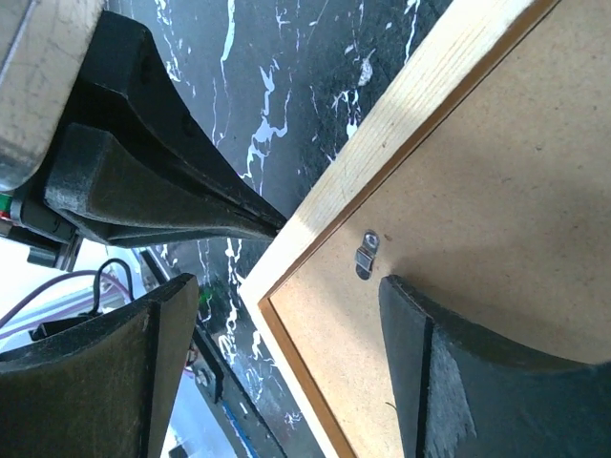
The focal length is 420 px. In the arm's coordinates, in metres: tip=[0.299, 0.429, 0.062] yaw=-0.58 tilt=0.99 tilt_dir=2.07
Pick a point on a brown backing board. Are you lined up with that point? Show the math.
Brown backing board: pixel (538, 217)
Going straight down, the gripper lands at: (350, 255)
Error right in the image ≈ 0.065 m
Error up in the image ≈ 0.040 m
Image right, in the arm's axes = (cos(yaw), sin(yaw)) = (cos(-0.58), sin(-0.58)) = (0.836, -0.548)
Image up, in the arm's axes = (-sin(yaw), cos(yaw)) = (0.548, 0.836)
Move = error right × image right + error up × image up = 0.065 × (0.836, -0.548) + 0.040 × (0.548, 0.836) = (0.076, -0.002) m
Goal = tip + move = (0.299, 0.429) + (0.076, -0.002) = (0.375, 0.427) m
Length of the move = √(0.076² + (-0.002)²) = 0.076 m
Lined up (within 0.02 m)? 0.076 ≥ 0.02, so no
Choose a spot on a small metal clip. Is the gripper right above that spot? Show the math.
Small metal clip: pixel (365, 253)
Going straight down, the gripper lands at: (350, 255)
Error right in the image ≈ 0.009 m
Error up in the image ≈ 0.005 m
Image right, in the arm's axes = (cos(yaw), sin(yaw)) = (cos(-0.58), sin(-0.58)) = (0.836, -0.548)
Image up, in the arm's axes = (-sin(yaw), cos(yaw)) = (0.548, 0.836)
Move = error right × image right + error up × image up = 0.009 × (0.836, -0.548) + 0.005 × (0.548, 0.836) = (0.010, -0.001) m
Goal = tip + move = (0.299, 0.429) + (0.010, -0.001) = (0.309, 0.428) m
Length of the move = √(0.010² + (-0.001)²) = 0.010 m
Lined up (within 0.02 m)? 0.010 < 0.02, so yes
